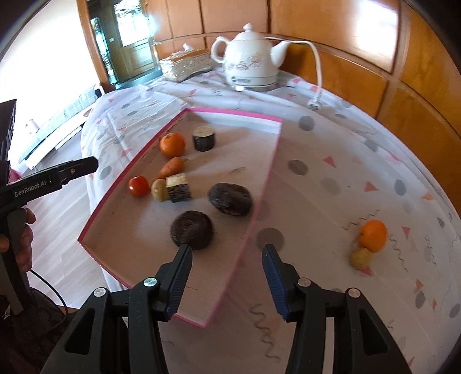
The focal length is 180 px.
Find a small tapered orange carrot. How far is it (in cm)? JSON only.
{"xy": [175, 165], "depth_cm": 23.1}
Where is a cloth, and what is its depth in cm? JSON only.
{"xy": [341, 172], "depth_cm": 23.7}
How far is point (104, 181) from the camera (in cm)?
26.1
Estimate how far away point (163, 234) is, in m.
0.195
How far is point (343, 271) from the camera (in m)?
0.161
